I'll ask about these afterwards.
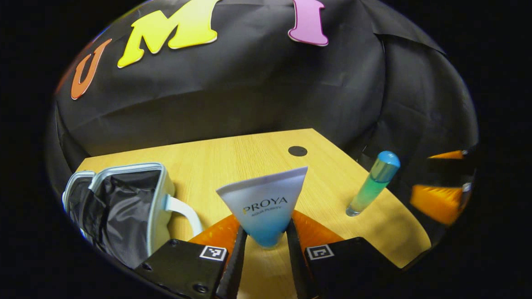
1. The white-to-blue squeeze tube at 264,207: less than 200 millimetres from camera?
Yep
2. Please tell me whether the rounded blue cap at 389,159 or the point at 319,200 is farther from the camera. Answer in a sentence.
When the rounded blue cap at 389,159 and the point at 319,200 are compared by camera distance, the farther is the point at 319,200.
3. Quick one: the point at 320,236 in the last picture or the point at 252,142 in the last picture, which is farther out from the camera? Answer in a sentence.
Between the point at 252,142 in the last picture and the point at 320,236 in the last picture, the object deeper in the scene is the point at 252,142 in the last picture.
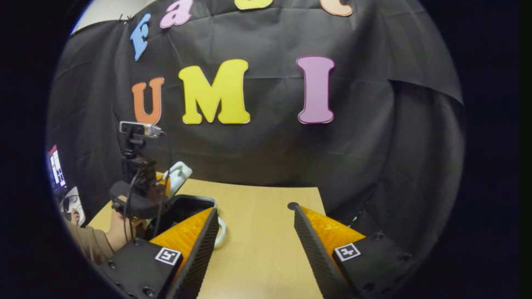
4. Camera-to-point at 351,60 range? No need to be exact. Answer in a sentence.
The camera is separated from the point at 351,60 by 641 millimetres.
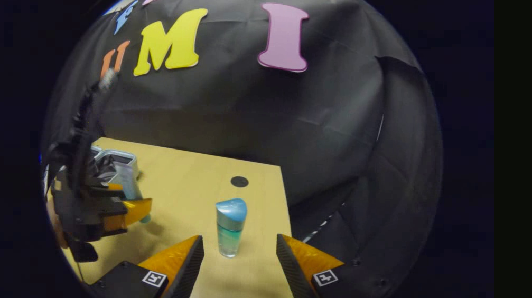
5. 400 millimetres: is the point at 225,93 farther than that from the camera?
Yep
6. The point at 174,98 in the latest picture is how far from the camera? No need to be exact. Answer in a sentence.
The distance between the lens and the point at 174,98 in the latest picture is 608 millimetres.
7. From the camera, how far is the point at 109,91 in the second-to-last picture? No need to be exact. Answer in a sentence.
The camera's distance to the point at 109,91 in the second-to-last picture comes out to 887 millimetres.
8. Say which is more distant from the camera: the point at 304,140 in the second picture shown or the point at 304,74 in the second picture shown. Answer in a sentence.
Between the point at 304,140 in the second picture shown and the point at 304,74 in the second picture shown, the object deeper in the scene is the point at 304,140 in the second picture shown.
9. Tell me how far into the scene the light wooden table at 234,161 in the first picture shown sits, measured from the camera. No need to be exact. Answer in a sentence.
Relative to the camera, the light wooden table at 234,161 in the first picture shown sits at a depth of 343 millimetres.
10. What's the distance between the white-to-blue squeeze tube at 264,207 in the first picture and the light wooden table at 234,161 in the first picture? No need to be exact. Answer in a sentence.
The white-to-blue squeeze tube at 264,207 in the first picture and the light wooden table at 234,161 in the first picture are 264 millimetres apart.
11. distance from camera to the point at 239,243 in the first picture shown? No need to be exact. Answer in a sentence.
The photo places the point at 239,243 in the first picture shown at a depth of 81 millimetres.
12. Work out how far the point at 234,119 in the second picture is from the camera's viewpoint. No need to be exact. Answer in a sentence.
In camera coordinates, the point at 234,119 in the second picture has a depth of 808 millimetres.
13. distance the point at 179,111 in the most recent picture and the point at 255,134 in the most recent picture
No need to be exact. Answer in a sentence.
The direct distance between the point at 179,111 in the most recent picture and the point at 255,134 in the most recent picture works out to 324 millimetres.
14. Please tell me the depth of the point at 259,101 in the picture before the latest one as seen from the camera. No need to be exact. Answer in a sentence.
Seen from the camera, the point at 259,101 in the picture before the latest one lies at a depth of 763 millimetres.
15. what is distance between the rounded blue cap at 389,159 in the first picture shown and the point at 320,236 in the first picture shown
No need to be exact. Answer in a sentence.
The direct distance between the rounded blue cap at 389,159 in the first picture shown and the point at 320,236 in the first picture shown works out to 135 millimetres.
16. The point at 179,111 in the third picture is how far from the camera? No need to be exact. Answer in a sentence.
The point at 179,111 in the third picture appears at a camera distance of 630 millimetres.
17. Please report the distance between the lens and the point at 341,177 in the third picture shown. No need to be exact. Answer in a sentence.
The point at 341,177 in the third picture shown sits 752 millimetres from the camera.
